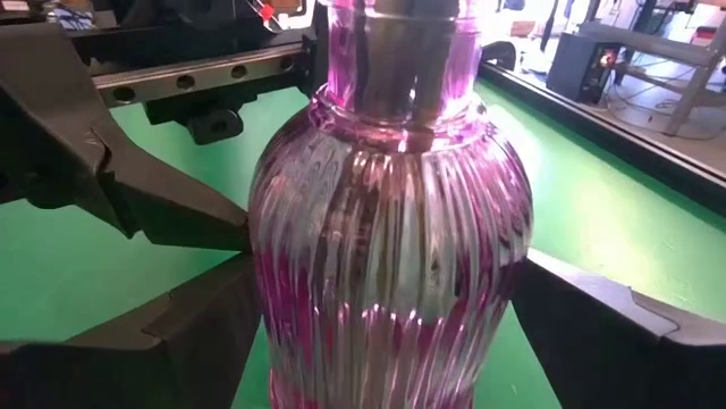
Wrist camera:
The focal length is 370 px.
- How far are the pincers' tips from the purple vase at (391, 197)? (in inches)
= 1.7
